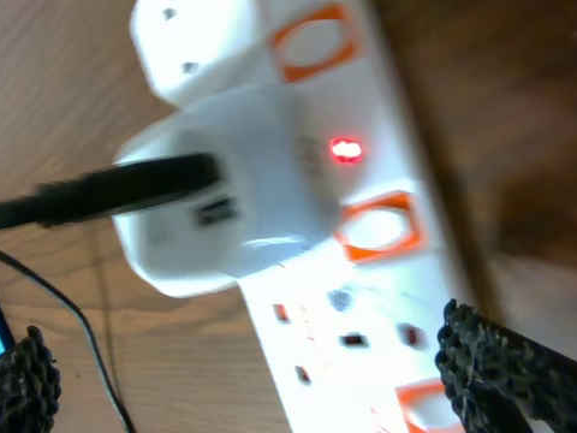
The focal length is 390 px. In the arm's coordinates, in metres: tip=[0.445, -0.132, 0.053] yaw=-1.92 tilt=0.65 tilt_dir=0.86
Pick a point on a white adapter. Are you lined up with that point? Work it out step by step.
White adapter: pixel (201, 241)
Going straight down, the gripper lands at: (302, 304)
Gap right in the image ≈ -0.012 m
Gap up in the image ≈ 0.027 m
Image right, in the arm's axes = (cos(yaw), sin(yaw)) = (cos(-1.92), sin(-1.92)) = (-0.342, -0.940)
Image up, in the arm's axes = (-sin(yaw), cos(yaw)) = (0.940, -0.342)
Move = gap right × image right + gap up × image up = -0.012 × (-0.342, -0.940) + 0.027 × (0.940, -0.342) = (0.029, 0.002) m
Goal = tip + move = (0.445, -0.132) + (0.029, 0.002) = (0.474, -0.130) m
Length of the move = √(0.029² + 0.002²) = 0.029 m
Lined up (within 0.02 m)? 0.029 ≥ 0.02, so no
